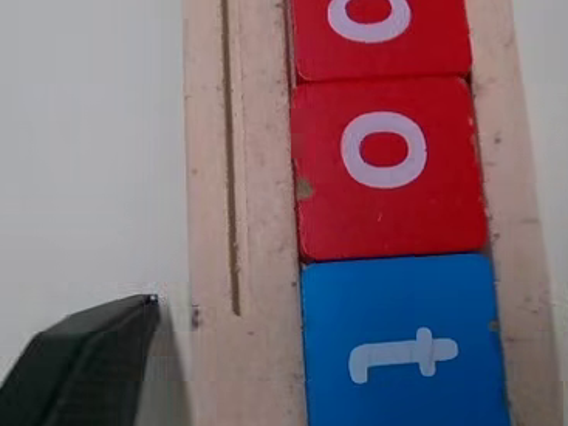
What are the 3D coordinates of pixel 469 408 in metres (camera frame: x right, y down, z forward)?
(0.028, 0.029, 0.088)

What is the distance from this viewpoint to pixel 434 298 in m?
0.092

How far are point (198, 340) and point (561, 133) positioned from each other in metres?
0.073

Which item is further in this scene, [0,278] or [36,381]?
[0,278]

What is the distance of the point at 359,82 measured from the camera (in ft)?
0.338

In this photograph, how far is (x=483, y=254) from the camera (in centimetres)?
9.6

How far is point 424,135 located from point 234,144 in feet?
0.104

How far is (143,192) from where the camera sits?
0.351ft

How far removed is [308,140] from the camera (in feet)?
0.330

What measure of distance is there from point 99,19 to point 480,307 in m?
0.085

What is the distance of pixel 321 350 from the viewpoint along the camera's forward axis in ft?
0.299

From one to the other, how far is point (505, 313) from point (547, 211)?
0.021 meters

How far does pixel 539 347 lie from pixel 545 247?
1.7 centimetres

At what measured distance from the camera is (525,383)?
0.095 m

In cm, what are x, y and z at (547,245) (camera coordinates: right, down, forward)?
(4.5, 0.6, 10.3)

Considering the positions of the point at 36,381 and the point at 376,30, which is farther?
the point at 376,30

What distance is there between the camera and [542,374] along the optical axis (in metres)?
0.096

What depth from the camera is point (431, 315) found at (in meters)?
0.091

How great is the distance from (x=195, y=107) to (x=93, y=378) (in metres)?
0.052

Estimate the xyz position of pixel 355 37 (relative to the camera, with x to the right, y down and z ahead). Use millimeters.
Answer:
(12, -30, 105)
